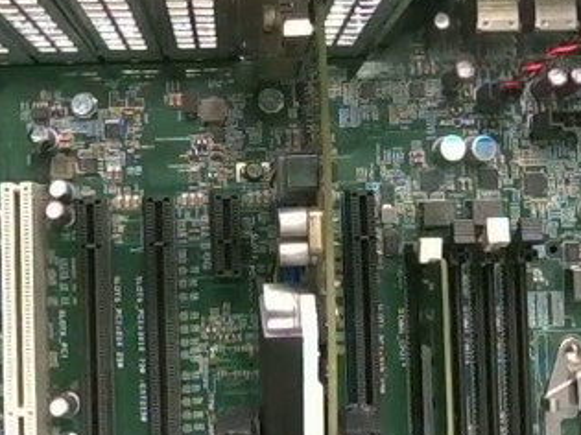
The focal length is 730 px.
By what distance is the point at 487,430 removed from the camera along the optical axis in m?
0.229

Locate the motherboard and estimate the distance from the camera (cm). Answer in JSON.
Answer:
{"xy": [190, 286], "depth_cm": 22.4}

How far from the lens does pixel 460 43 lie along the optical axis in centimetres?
23.0

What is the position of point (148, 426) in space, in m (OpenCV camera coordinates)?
(-0.043, 0.064, 0.221)

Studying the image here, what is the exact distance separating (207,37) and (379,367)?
0.112m

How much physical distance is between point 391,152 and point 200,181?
61mm

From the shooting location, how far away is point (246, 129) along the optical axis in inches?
8.95

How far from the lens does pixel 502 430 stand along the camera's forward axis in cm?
22.9

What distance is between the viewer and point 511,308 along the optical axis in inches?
9.06

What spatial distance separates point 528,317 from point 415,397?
43mm

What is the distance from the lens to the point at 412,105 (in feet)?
0.760

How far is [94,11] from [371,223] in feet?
0.339

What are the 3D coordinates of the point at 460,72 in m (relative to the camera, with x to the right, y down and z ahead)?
(0.053, -0.045, 0.228)

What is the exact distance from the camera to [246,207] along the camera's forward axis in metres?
0.226

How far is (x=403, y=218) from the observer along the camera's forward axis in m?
0.230

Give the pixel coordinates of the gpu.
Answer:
(294, 360)
